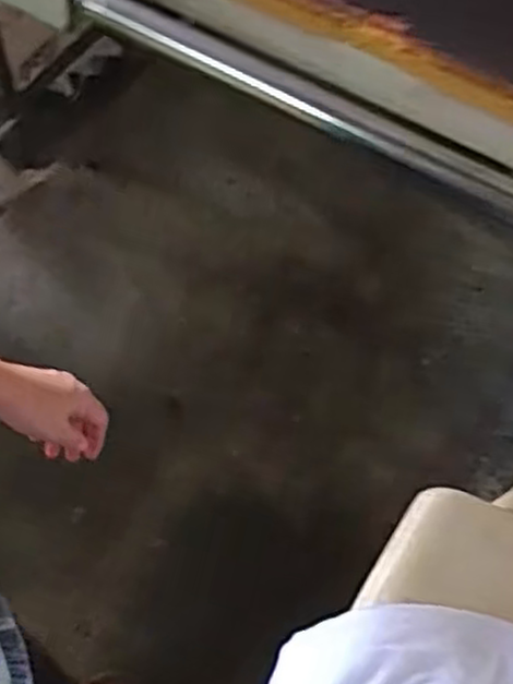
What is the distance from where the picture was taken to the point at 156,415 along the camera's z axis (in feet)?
4.861

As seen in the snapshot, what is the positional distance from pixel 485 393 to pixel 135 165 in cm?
88.9

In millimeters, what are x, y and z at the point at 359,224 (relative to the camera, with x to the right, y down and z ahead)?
(213, -244, 1743)

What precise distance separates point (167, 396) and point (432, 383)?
49.7cm

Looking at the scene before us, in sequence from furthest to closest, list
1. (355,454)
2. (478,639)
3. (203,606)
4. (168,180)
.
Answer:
(168,180)
(355,454)
(203,606)
(478,639)

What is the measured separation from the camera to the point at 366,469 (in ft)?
4.726

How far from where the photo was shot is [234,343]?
1579mm

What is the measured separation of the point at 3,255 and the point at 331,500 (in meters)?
0.828

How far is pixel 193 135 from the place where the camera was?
6.062ft

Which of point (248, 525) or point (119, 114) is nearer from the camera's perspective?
point (248, 525)

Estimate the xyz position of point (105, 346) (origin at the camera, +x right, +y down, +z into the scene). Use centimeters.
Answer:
(-29.5, 0.9, 157.0)

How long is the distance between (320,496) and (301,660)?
1.776 ft

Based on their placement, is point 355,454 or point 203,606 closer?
point 203,606

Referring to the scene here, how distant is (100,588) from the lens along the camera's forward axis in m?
1.304

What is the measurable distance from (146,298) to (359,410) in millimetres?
481

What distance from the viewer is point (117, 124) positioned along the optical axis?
1.856 meters

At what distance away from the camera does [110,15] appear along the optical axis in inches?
28.91

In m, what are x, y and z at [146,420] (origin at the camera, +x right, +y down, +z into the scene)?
(-0.201, 0.144, 1.475)

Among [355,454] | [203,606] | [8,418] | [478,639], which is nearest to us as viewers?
[8,418]

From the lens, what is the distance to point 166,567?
4.391 feet

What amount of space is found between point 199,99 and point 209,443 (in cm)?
83.7

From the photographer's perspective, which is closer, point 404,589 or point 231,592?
point 404,589

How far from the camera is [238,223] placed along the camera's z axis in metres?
1.759
